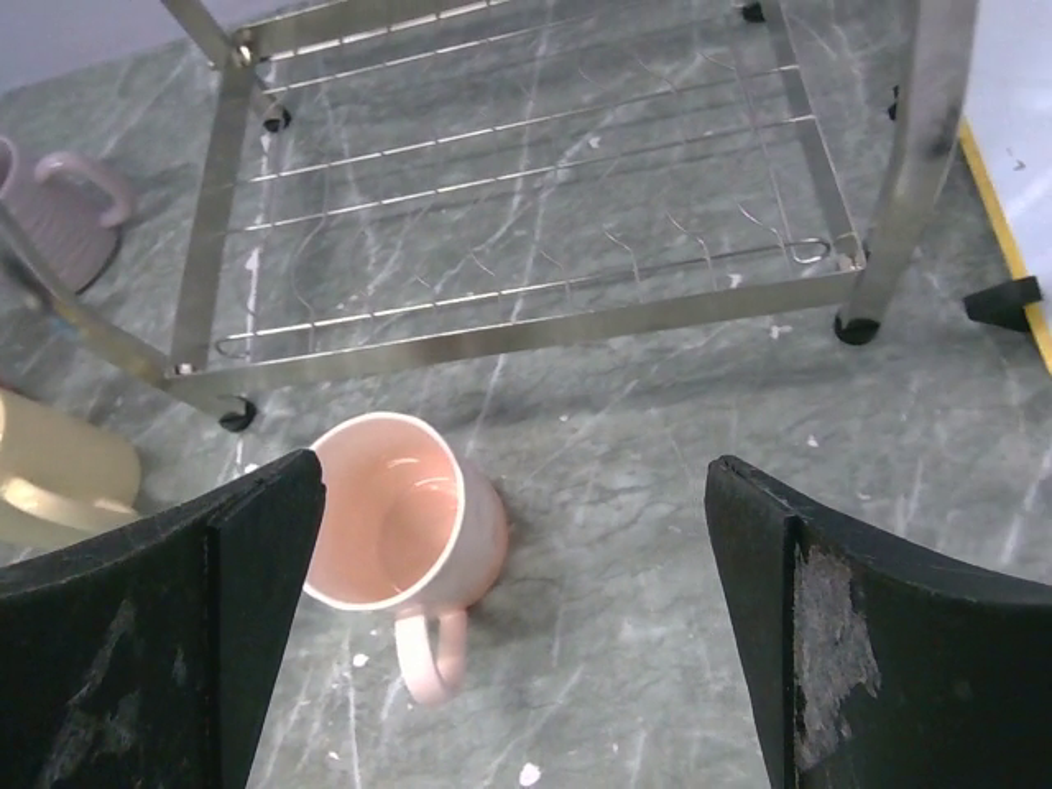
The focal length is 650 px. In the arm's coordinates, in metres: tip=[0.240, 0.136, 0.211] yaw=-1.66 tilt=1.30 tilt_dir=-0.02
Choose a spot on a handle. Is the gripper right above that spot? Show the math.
Handle: pixel (433, 681)
Going straight down, the gripper lands at: (631, 578)
Gap right in the image: about -0.073 m
Gap up in the image: about -0.048 m
Image right, in the arm's axes = (cos(yaw), sin(yaw)) = (cos(-1.66), sin(-1.66)) = (-0.089, -0.996)
Image up, in the arm's axes = (-sin(yaw), cos(yaw)) = (0.996, -0.089)
Move = gap right * image right + gap up * image up = -0.073 * (-0.089, -0.996) + (-0.048) * (0.996, -0.089) = (-0.041, 0.077) m
New position = tip + move = (0.240, 0.136) + (-0.041, 0.077) = (0.199, 0.213) m
Distance to move = sqrt((-0.041)^2 + 0.077^2) = 0.087 m
Lined up (within 0.02 m)? 0.087 >= 0.02, so no
